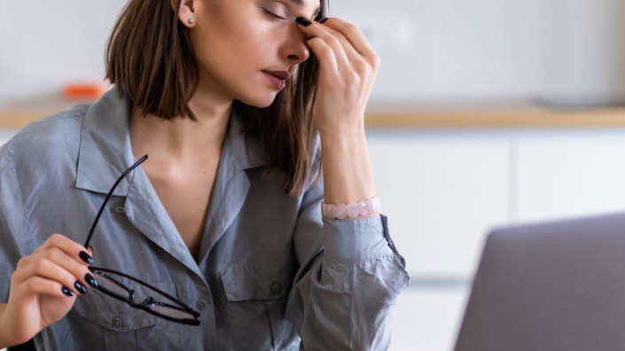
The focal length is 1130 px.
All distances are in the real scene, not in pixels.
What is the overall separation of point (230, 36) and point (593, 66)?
217 cm

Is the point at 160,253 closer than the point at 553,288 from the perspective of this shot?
No

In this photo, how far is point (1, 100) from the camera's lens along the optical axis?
3.36 m

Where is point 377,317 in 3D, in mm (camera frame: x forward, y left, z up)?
(1325, -75, -166)

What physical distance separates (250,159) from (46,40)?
1983mm

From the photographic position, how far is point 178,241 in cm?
147

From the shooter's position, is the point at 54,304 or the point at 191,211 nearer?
the point at 54,304

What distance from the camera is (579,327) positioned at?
97 centimetres

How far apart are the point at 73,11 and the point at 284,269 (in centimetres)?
205

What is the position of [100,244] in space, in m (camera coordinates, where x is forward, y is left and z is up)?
(1.48, 0.28, -0.09)

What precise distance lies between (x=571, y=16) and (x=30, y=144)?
7.55 feet

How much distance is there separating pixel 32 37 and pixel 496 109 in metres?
1.41

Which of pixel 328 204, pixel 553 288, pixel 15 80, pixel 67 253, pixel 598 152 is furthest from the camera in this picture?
pixel 15 80

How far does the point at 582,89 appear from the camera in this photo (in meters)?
3.45

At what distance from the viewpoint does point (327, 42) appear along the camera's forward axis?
1.46 metres

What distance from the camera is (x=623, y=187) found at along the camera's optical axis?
9.39ft

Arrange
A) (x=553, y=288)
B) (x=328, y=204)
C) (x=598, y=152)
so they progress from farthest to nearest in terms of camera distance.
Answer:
(x=598, y=152) > (x=328, y=204) > (x=553, y=288)

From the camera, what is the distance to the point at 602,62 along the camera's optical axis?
3441 mm

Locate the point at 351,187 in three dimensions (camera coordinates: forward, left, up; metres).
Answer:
(1.37, -0.05, -0.01)

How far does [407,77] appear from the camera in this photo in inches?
136

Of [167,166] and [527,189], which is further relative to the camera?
[527,189]

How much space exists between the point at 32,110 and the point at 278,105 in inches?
58.0

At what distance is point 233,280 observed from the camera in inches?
59.3
